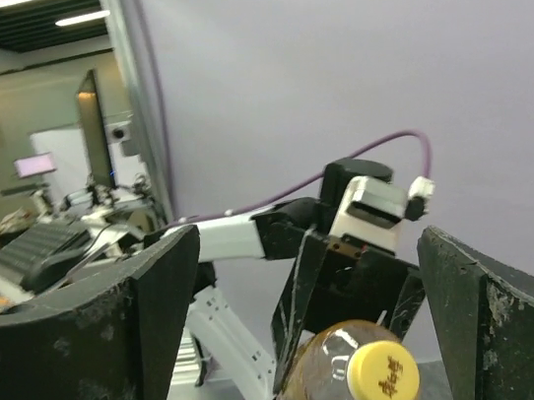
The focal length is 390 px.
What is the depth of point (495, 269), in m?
0.10
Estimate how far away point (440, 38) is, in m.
0.73
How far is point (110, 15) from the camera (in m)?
0.75
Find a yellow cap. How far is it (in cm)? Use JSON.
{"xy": [384, 375], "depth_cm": 16.9}
